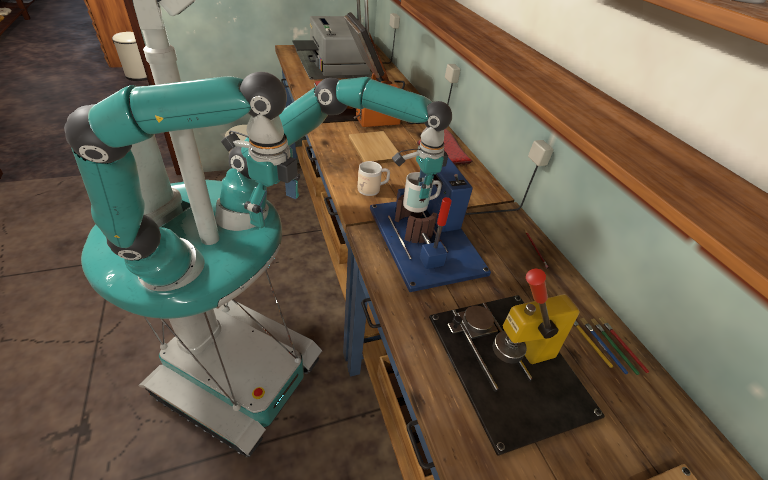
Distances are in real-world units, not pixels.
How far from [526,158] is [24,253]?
2625mm

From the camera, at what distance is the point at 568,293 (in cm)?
118.4

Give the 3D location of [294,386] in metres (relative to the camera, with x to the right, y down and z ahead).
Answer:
(-0.376, 0.615, 1.702)

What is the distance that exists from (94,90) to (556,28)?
406.1 centimetres

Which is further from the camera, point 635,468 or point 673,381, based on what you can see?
point 673,381

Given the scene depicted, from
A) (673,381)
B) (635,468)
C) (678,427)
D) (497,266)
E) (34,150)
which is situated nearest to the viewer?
(635,468)

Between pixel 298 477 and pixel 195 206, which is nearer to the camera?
pixel 195 206

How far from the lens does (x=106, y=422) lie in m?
1.632

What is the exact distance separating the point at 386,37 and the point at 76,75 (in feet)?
10.737

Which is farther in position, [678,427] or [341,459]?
[341,459]

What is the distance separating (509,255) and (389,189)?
0.486m

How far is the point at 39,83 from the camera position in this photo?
12.047 ft

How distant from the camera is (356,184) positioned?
1483 millimetres

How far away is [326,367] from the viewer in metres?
1.897

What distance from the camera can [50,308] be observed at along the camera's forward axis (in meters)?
1.989

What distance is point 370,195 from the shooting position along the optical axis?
1.433m

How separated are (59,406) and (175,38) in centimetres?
195.4

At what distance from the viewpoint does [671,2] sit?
65.1cm

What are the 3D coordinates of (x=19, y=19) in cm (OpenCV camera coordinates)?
(-430.5, -260.4, 478.5)

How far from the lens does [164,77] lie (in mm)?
845

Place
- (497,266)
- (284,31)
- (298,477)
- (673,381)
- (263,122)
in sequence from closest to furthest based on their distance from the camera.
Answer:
(263,122)
(673,381)
(497,266)
(298,477)
(284,31)

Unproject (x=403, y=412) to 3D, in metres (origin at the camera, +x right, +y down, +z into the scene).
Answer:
(0.074, 0.657, 1.543)

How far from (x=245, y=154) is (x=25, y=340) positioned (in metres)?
1.595
